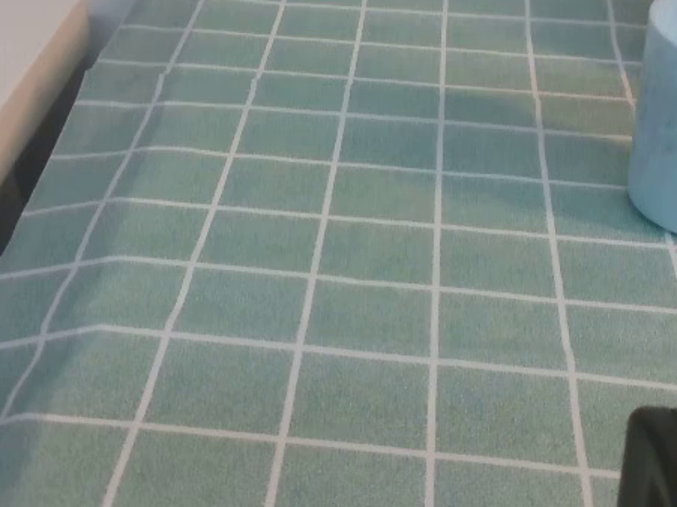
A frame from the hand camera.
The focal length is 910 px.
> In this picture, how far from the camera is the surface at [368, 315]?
about 34.0 centimetres
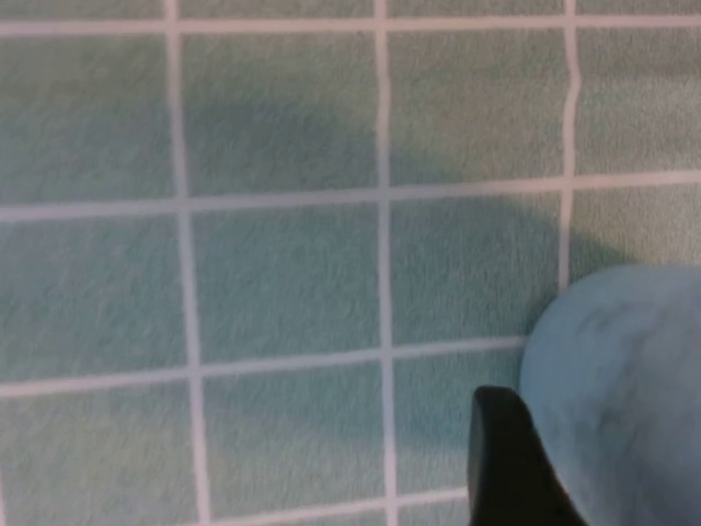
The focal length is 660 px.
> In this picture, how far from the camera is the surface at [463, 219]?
about 16.4 centimetres
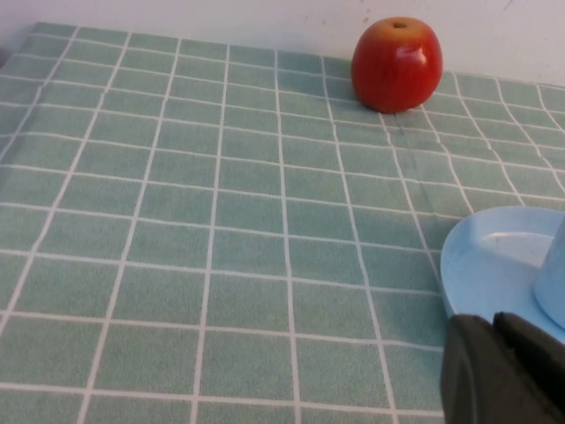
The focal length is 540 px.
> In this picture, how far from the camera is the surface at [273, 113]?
about 45.9 centimetres
